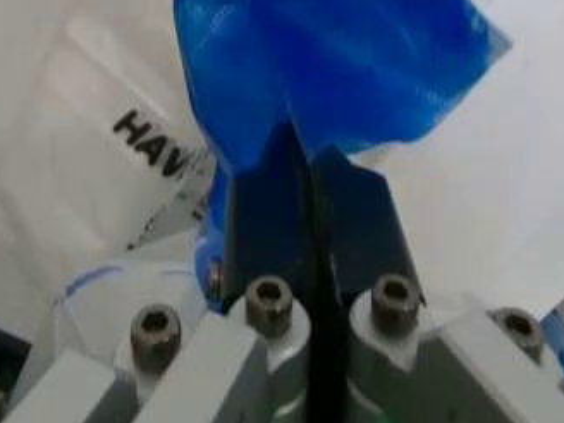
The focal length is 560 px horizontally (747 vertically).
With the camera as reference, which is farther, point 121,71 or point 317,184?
point 121,71

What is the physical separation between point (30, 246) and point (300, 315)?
0.291m

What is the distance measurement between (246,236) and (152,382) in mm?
30

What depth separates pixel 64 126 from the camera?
0.330 m

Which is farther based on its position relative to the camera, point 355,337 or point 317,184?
point 317,184

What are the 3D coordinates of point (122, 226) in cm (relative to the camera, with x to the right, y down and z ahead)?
(-9.4, 0.7, 32.4)

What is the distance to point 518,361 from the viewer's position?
0.238ft

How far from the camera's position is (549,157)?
0.577m

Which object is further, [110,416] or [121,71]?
[121,71]

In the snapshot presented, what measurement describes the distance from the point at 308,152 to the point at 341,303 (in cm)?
3.8

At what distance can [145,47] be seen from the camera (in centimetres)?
32.2

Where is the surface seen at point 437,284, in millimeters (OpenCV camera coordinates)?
(170, 60, 632)

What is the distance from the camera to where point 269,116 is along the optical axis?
0.128 meters

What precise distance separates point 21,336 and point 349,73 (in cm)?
47.8

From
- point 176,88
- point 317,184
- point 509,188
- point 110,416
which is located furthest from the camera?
point 509,188

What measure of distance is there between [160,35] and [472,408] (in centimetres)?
28.2

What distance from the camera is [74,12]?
0.334 m

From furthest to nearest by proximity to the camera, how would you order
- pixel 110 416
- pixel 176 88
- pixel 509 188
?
pixel 509 188
pixel 176 88
pixel 110 416

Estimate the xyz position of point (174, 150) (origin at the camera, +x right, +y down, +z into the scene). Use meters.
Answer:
(-0.063, -0.026, 0.321)

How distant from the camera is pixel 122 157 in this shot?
32.3 centimetres

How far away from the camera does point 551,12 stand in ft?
1.587

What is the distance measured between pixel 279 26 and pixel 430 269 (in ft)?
1.721

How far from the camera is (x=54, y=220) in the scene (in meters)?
0.330
